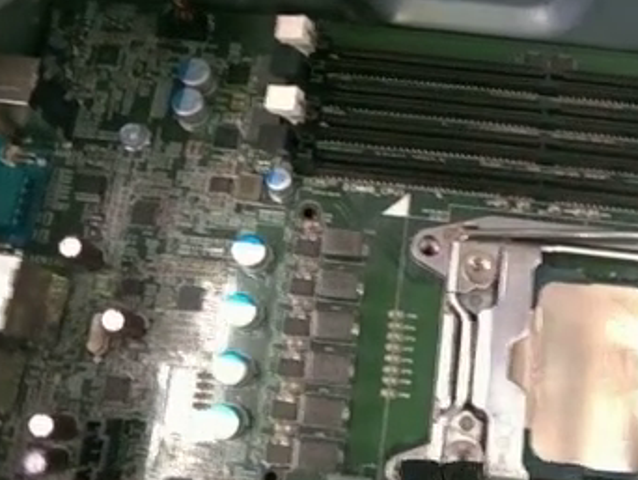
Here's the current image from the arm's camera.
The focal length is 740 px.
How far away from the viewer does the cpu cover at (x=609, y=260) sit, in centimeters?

The camera is 18 cm from the cpu cover at (x=609, y=260).

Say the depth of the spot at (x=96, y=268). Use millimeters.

195 mm, roughly.

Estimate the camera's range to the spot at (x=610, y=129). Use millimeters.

Roughly 190 mm from the viewpoint.

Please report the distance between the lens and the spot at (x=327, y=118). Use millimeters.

It's roughly 197 mm from the lens.

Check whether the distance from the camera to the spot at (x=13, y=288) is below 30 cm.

Yes.

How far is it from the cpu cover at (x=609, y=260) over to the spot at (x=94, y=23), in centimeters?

Close to 16 cm.

